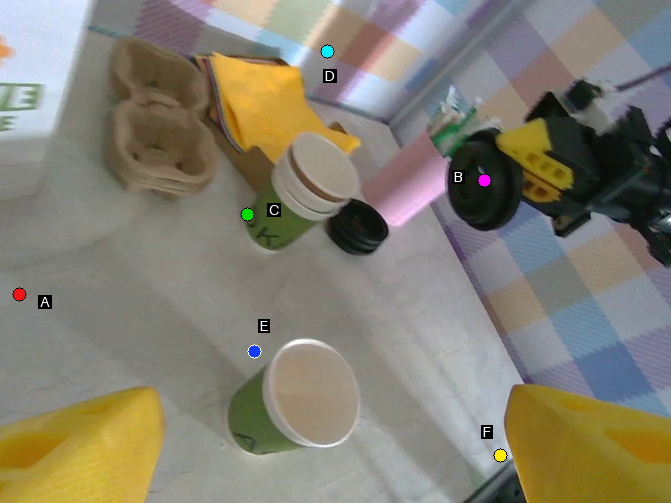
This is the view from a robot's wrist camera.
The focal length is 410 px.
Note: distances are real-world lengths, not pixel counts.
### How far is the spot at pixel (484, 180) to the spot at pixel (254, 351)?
0.285 m

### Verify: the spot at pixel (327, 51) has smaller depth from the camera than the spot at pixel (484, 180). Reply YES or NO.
NO

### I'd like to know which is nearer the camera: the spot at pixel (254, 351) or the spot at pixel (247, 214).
The spot at pixel (254, 351)

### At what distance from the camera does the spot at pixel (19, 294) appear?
0.333 m

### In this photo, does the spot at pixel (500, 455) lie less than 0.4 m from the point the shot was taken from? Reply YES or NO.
NO

